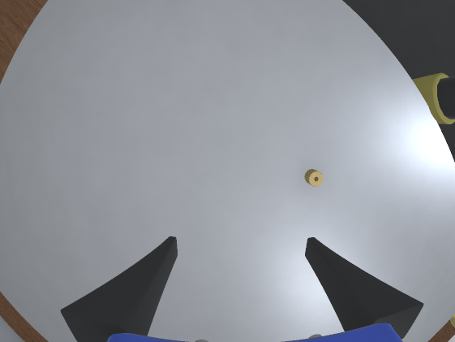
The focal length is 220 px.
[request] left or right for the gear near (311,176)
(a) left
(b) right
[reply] (b)
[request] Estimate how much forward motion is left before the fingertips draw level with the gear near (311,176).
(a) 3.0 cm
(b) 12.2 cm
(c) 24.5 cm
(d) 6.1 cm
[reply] (b)
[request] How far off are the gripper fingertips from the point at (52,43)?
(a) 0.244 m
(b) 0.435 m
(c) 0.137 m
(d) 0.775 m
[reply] (b)
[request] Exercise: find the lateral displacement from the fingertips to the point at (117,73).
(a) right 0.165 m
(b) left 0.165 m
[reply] (b)
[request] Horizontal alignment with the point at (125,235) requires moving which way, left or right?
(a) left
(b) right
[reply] (a)
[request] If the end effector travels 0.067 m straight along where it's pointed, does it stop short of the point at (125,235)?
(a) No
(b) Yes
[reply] (b)
